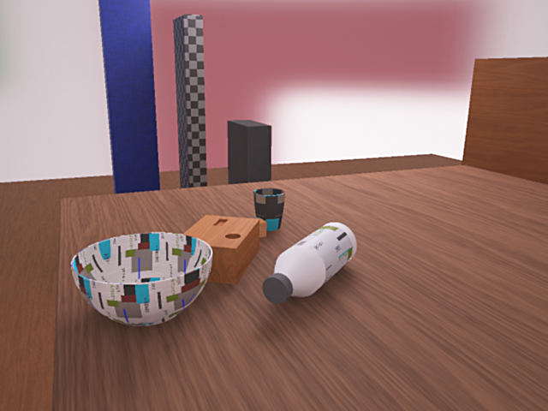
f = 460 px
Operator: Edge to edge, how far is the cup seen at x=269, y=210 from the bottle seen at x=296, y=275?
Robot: 0.125 m
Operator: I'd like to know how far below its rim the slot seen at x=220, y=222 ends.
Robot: 0.005 m
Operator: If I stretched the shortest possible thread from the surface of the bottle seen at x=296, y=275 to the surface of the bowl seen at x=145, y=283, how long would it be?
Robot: 0.057 m
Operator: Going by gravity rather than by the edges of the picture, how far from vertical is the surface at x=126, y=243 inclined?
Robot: 7°
